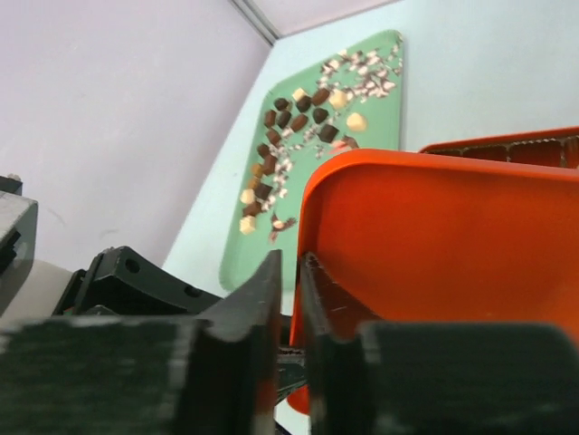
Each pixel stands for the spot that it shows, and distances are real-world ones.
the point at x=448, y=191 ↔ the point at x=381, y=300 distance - 56 mm
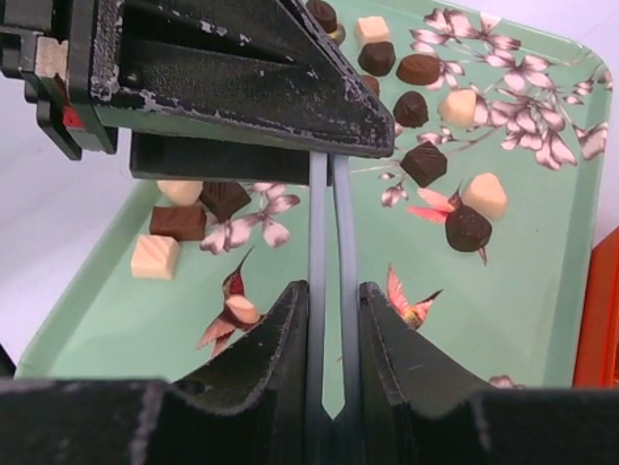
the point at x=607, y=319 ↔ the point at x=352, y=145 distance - 221 mm
